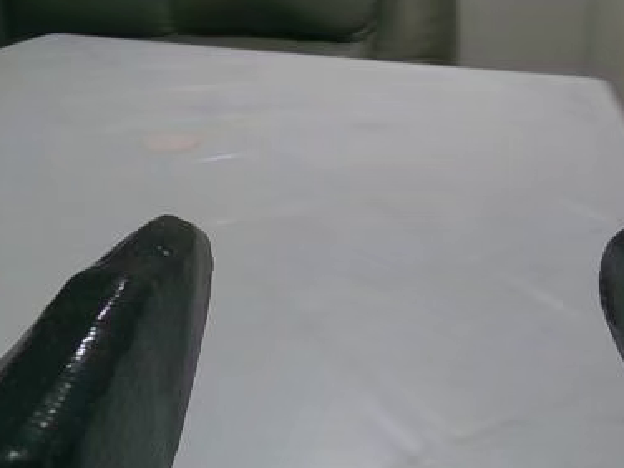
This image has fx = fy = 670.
Pick the farther one: the spot at x=171, y=83 or the spot at x=540, y=231. Answer: the spot at x=171, y=83
Which has the larger distance to the camera, the spot at x=88, y=195 or the spot at x=135, y=258? Answer: the spot at x=88, y=195
In this photo, does the spot at x=402, y=407 lie less than 20 inches from the point the shot was taken from? (yes/no) Answer: yes
What's the camera's distance to the spot at x=22, y=211? Answer: ~17.2 inches
Q: distance between the spot at x=402, y=407 and the spot at x=22, y=211? Answer: ~11.4 inches
